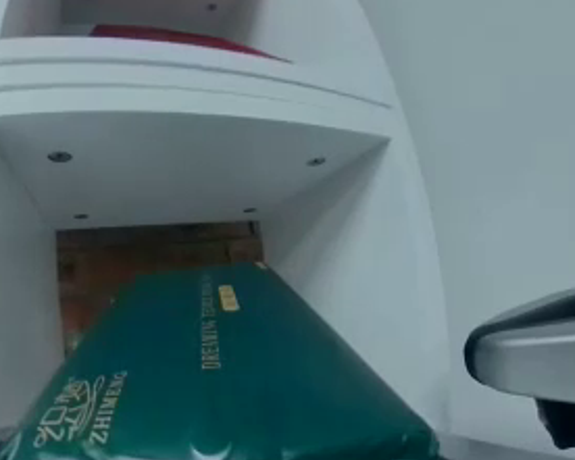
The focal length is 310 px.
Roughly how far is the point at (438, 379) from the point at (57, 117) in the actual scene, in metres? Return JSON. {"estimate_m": 0.287}
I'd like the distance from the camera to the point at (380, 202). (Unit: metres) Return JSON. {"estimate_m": 0.245}
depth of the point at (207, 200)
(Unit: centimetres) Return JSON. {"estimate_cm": 30.1}
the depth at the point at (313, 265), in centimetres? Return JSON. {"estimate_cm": 31.8}
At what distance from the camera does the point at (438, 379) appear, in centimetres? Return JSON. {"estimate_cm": 21.0}
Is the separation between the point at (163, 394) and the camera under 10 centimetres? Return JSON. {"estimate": true}
